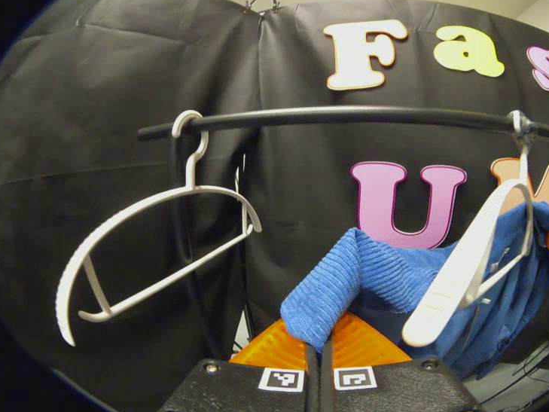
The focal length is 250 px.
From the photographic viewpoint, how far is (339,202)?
25.88 inches

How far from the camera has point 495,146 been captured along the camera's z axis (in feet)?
1.38

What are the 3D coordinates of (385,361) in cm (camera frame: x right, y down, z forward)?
(4.0, 7.2, 7.0)

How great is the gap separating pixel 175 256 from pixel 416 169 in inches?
26.33

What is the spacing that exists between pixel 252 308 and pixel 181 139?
771 mm

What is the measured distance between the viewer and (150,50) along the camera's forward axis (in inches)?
16.84

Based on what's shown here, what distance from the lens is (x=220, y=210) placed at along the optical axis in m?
0.66

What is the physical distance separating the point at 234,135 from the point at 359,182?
0.40 m

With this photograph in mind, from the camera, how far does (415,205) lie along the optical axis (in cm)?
55.9

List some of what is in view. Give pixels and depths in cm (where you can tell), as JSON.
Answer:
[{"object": "black metal clothes rail", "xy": [363, 117], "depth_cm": 18.5}, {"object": "blue ribbed knit garment", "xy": [378, 282]}]

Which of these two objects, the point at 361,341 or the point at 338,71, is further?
the point at 338,71

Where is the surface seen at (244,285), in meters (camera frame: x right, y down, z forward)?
(-0.114, 0.317, 0.804)

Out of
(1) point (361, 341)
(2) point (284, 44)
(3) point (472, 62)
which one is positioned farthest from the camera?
(2) point (284, 44)

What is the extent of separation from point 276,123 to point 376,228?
511 millimetres

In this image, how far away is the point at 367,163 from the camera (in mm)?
609

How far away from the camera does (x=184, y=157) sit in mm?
240

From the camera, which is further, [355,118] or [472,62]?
[472,62]

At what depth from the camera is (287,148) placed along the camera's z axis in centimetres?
71.5
